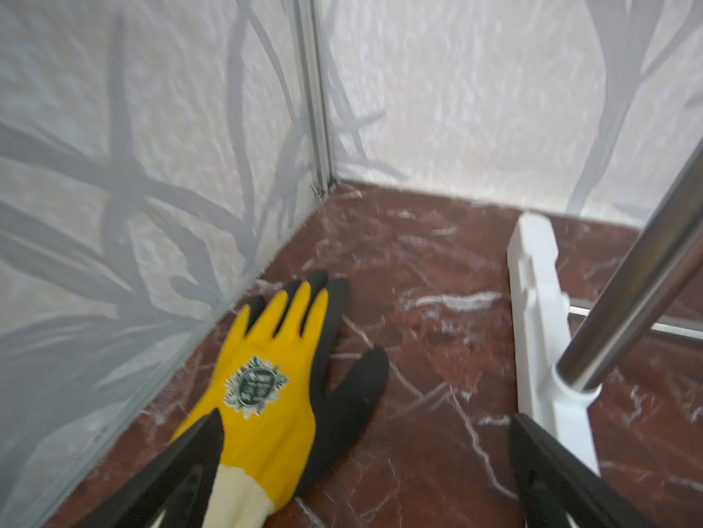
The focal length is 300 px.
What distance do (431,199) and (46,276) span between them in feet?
1.329

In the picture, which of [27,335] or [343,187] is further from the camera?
[343,187]

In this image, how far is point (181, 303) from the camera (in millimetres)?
329

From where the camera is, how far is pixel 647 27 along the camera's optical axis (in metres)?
0.285

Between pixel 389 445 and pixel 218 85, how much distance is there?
357 millimetres

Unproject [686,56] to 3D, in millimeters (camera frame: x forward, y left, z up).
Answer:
(285, -342, 199)

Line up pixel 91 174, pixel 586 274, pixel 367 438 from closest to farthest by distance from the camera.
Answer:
pixel 367 438 < pixel 91 174 < pixel 586 274

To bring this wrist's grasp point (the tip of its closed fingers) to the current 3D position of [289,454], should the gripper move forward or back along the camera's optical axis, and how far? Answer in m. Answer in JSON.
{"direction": "forward", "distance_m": 0.085}

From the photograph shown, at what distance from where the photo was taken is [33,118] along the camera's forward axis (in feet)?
0.660

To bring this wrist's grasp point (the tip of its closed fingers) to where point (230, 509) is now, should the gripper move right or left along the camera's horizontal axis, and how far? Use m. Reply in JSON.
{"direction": "left", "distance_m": 0.068}

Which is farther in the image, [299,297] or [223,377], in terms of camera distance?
[299,297]

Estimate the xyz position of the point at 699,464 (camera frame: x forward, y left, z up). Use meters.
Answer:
(0.184, -0.228, -0.123)

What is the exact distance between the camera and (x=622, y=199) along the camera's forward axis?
379mm

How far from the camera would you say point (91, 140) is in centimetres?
23.0

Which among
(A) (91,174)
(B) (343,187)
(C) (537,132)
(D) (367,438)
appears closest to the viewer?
(D) (367,438)

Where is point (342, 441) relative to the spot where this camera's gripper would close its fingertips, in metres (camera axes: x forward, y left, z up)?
(0.104, 0.010, -0.061)

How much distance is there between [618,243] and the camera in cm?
33.6

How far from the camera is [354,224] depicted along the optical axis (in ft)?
1.299

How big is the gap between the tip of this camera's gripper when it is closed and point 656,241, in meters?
0.130

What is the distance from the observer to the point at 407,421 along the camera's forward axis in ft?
0.712

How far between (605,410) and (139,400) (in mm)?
400

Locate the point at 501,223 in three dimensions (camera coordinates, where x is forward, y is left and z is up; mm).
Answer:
(379, -198, 50)

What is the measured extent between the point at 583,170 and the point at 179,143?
0.482 m

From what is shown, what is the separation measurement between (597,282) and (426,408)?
23.2cm

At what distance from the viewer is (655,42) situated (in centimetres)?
28.9

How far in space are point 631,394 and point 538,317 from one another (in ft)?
0.286

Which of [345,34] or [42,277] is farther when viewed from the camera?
[345,34]
